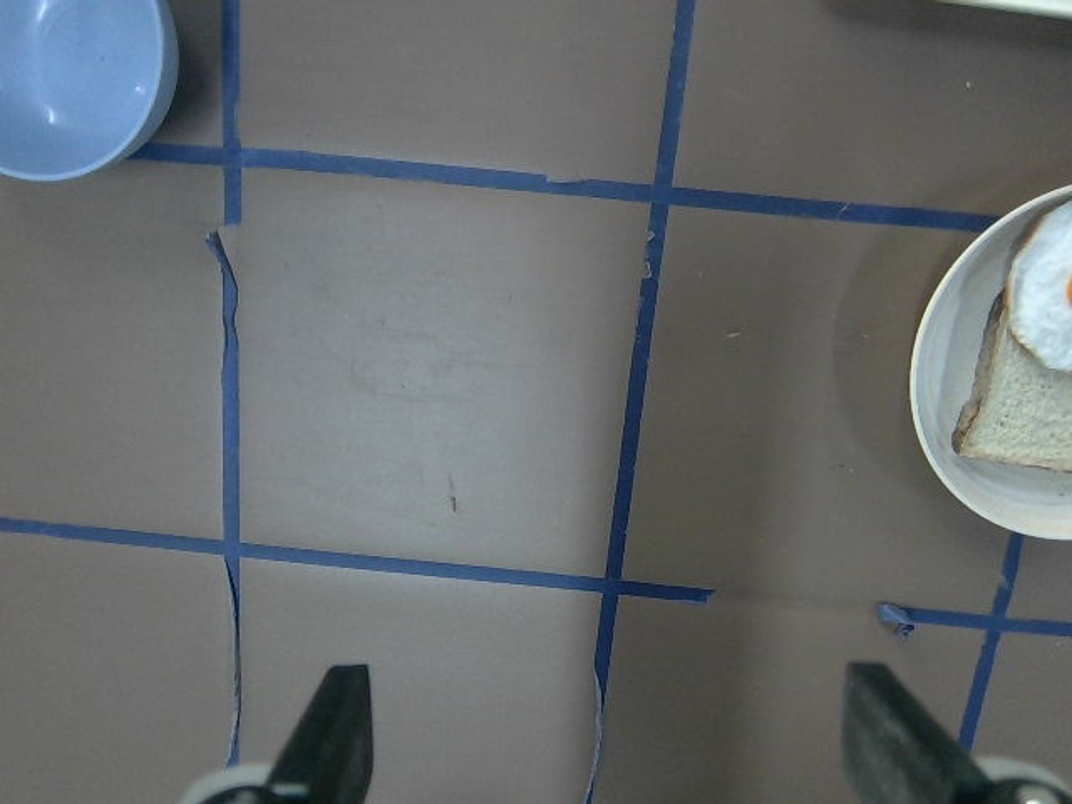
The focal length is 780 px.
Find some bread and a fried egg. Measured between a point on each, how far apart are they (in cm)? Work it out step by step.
Bread: pixel (1014, 419), depth ≈ 43.1 cm
Fried egg: pixel (1041, 277), depth ≈ 40.6 cm
Difference in the image plane ≈ 7.5 cm
Depth difference = 43.1 - 40.6 = 2.5 cm
Distance = sqrt(difference in the image plane^2 + depth difference^2) = sqrt(7.5^2 + 2.5^2) = 7.9 cm
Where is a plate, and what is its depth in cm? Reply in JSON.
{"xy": [1025, 501], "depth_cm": 44.9}
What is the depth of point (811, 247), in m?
0.431
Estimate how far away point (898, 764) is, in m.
0.122
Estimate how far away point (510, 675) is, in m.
0.500
